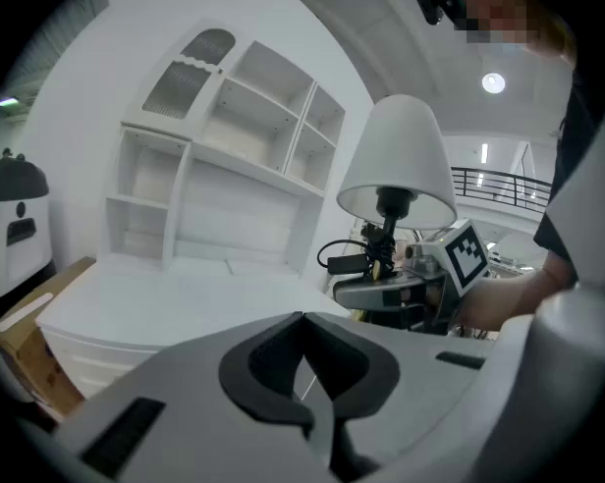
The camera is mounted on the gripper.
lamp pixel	(398,155)
